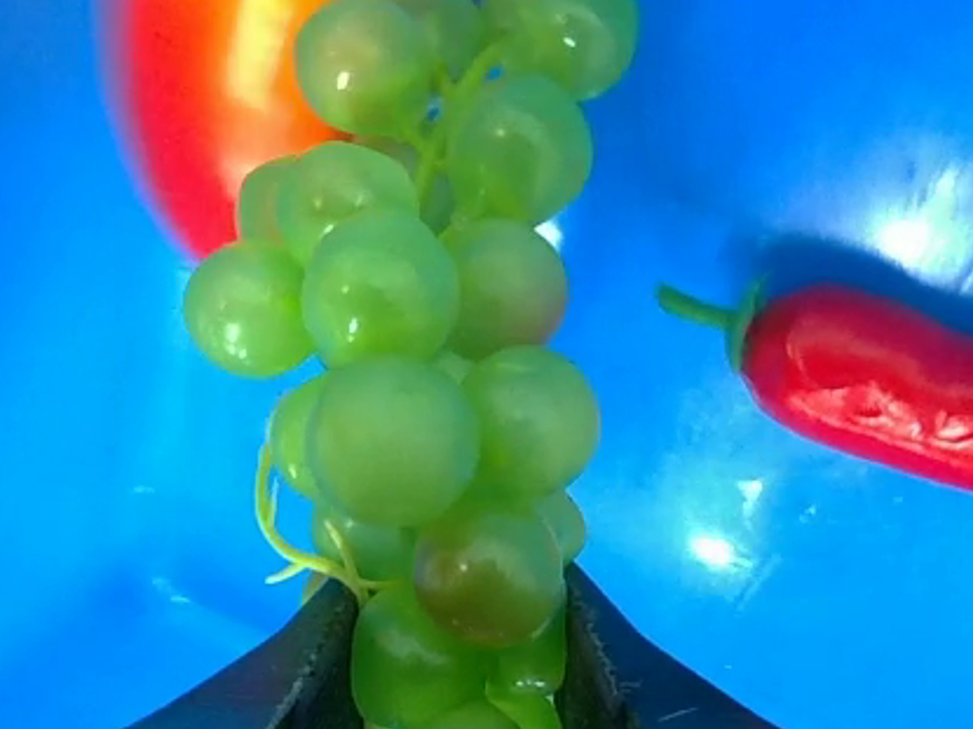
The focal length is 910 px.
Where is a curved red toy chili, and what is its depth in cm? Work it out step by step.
Location: (856, 369)
Edge pixels: (908, 473), (956, 330)
Span in the image = sqrt((956 - 908)**2 + (473 - 330)**2) = 151 px
Physical span ~ 2.9 cm
Depth = focal length * physical span / span in the image = 910 * 2.9 / 151 = 17.5 cm
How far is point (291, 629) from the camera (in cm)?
12.5
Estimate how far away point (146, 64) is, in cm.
16.7
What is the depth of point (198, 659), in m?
0.28
